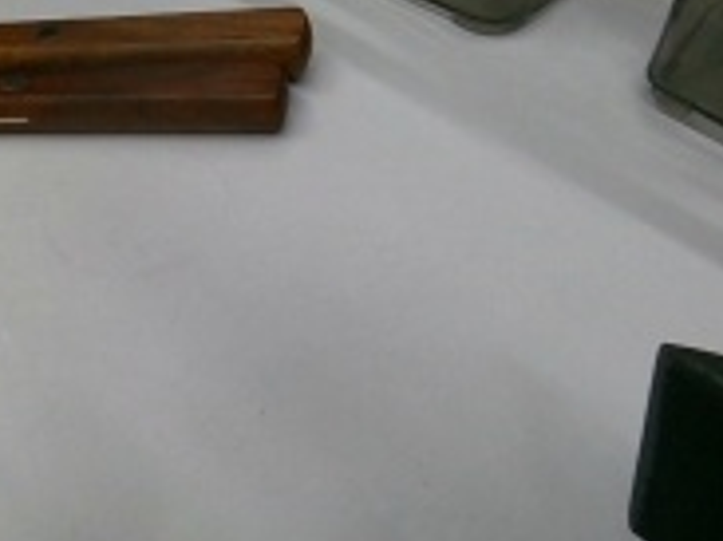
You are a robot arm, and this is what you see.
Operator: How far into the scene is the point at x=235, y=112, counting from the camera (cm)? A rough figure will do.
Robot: The depth is 19 cm.
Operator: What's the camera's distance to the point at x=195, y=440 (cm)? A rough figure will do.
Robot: 14 cm from the camera.
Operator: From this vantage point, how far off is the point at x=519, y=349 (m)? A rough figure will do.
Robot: It's roughly 0.16 m from the lens.
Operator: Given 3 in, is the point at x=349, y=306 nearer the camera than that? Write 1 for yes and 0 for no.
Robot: 0
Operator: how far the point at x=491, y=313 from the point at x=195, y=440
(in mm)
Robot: Approximately 58 mm.
